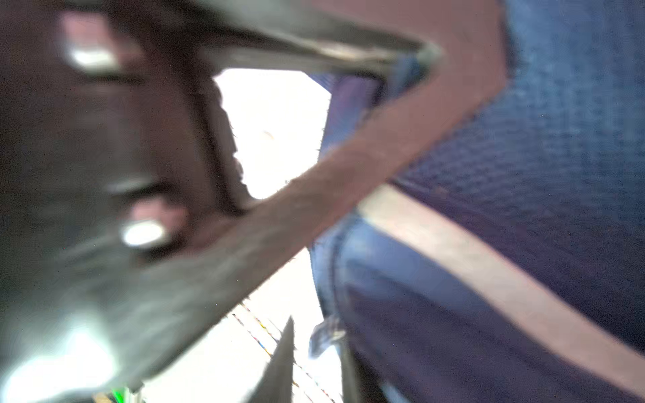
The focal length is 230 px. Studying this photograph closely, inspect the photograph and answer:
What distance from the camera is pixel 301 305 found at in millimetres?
247

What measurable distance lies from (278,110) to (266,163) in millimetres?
50

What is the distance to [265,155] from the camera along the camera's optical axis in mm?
227

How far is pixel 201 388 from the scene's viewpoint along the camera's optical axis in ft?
1.340

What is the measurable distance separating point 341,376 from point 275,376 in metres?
0.026

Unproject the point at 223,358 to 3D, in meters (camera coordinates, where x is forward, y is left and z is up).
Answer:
(0.349, 0.143, -0.235)

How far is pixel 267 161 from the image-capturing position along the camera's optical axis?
0.227 m

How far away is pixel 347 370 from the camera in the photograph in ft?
0.215

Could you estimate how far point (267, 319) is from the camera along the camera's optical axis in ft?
0.922

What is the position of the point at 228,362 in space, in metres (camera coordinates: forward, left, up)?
(0.343, 0.133, -0.236)

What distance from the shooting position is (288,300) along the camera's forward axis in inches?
10.08

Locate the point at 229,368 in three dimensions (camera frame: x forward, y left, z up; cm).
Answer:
(34.7, 13.3, -24.7)

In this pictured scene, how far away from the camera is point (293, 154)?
210mm

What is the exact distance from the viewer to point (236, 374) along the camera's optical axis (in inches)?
13.37

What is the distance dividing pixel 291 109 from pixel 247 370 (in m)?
0.338
